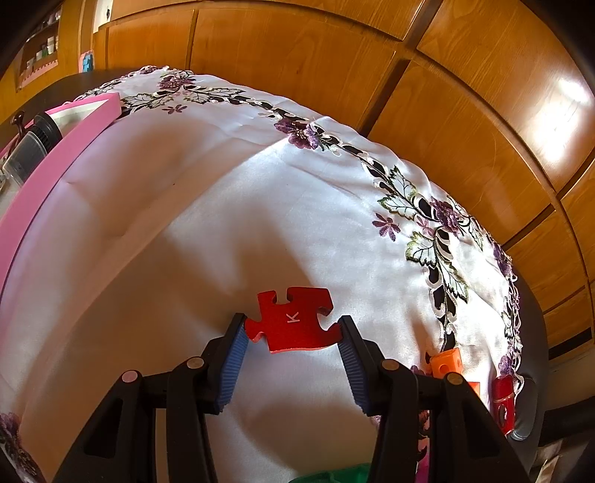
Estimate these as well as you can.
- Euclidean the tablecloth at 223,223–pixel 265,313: 6.7 cm.
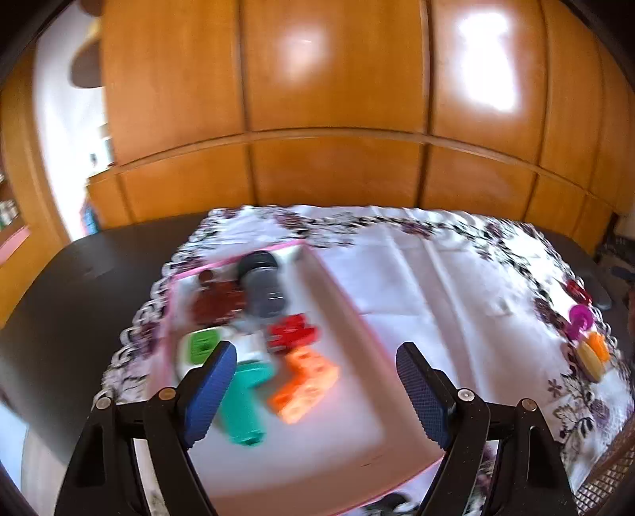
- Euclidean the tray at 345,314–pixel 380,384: 8.0 cm.
